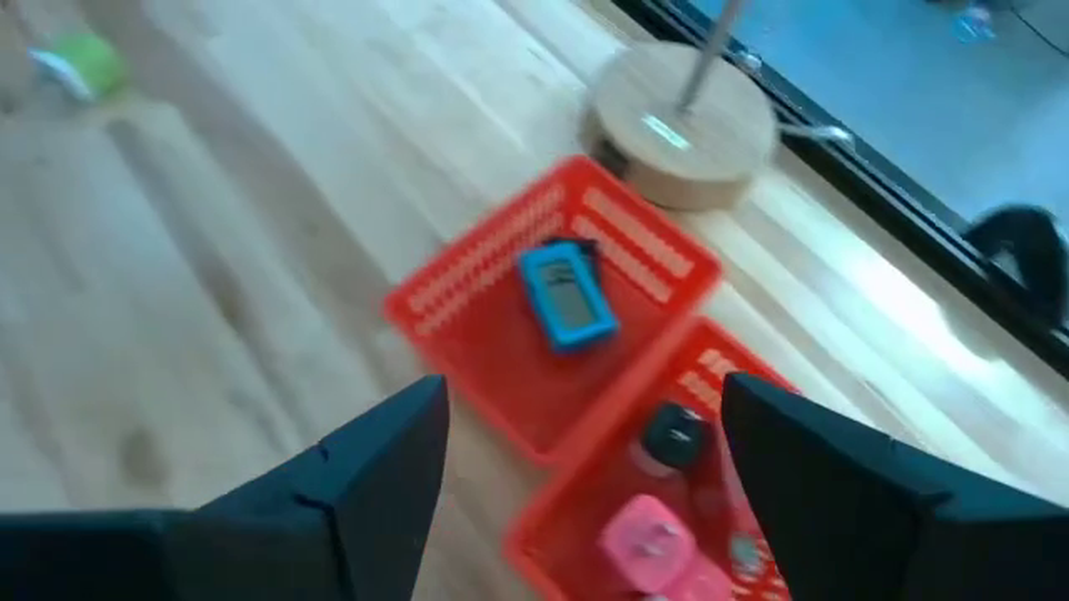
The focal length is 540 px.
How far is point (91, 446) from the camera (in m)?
0.259
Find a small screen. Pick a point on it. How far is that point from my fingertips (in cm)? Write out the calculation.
Where the fingertips would meet: pixel (597, 393), depth ~ 10.9 cm
Small screen: pixel (568, 292), depth ~ 29.7 cm
Ahead = object depth - fingertip depth = 29.7 - 10.9 = 18.8 cm
Right of the fingertips ~ 0.2 cm
Down from the fingertips ~ -2.3 cm
Straight-line distance = sqrt(ahead**2 + right**2 + down**2) = sqrt(18.8**2 + 0.2**2 + (-2.3)**2) = 18.9 cm
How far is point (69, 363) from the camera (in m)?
0.276
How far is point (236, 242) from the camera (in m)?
0.322
